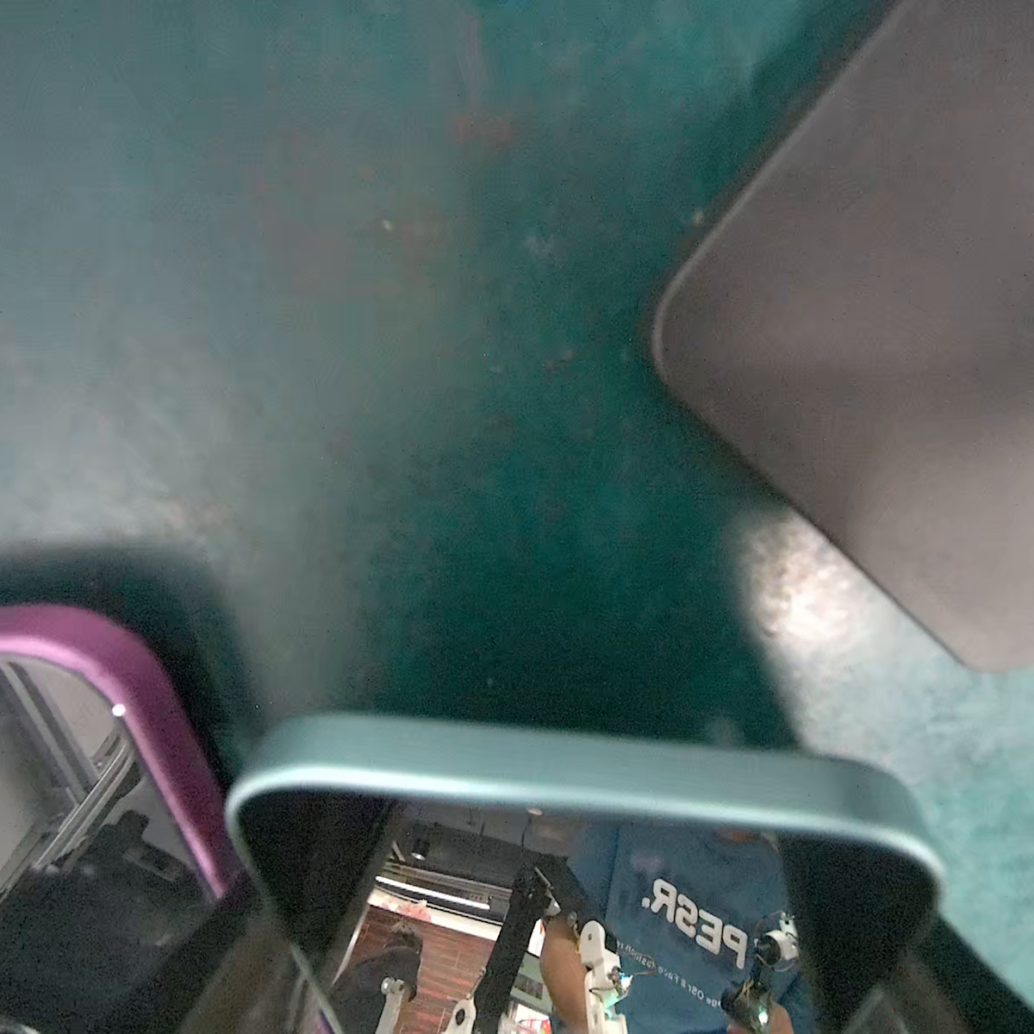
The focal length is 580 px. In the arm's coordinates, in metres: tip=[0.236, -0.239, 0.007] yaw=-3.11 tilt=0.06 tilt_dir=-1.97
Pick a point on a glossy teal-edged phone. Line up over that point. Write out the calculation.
Glossy teal-edged phone: pixel (582, 906)
Where the gripper would land: (551, 830)
Offset right in the image ≈ 0.005 m
Offset up in the image ≈ -0.007 m
Image right, in the arm's axes = (cos(yaw), sin(yaw)) = (cos(-3.11), sin(-3.11)) = (-1.000, -0.032)
Image up, in the arm's axes = (-sin(yaw), cos(yaw)) = (0.032, -1.000)
Move = offset right × image right + offset up × image up = 0.005 × (-1.000, -0.032) + (-0.007) × (0.032, -1.000) = (-0.005, 0.007) m
Target = tip + move = (0.236, -0.239) + (-0.005, 0.007) = (0.231, -0.232) m
Length of the move = √((-0.005)² + 0.007²) = 0.009 m
Already lined up (within 0.02 m)? 0.009 < 0.02, so yes
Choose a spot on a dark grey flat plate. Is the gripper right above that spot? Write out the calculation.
Dark grey flat plate: pixel (991, 360)
Where the gripper would land: (551, 830)
Offset right in the image ≈ 0.048 m
Offset up in the image ≈ 0.072 m
Image right, in the arm's axes = (cos(yaw), sin(yaw)) = (cos(-3.11), sin(-3.11)) = (-1.000, -0.032)
Image up, in the arm's axes = (-sin(yaw), cos(yaw)) = (0.032, -1.000)
Move = offset right × image right + offset up × image up = 0.048 × (-1.000, -0.032) + 0.072 × (0.032, -1.000) = (-0.046, -0.074) m
Target = tip + move = (0.236, -0.239) + (-0.046, -0.074) = (0.190, -0.313) m
Length of the move = √((-0.046)² + (-0.074)²) = 0.087 m
Lined up (within 0.02 m)? 0.087 ≥ 0.02, so no
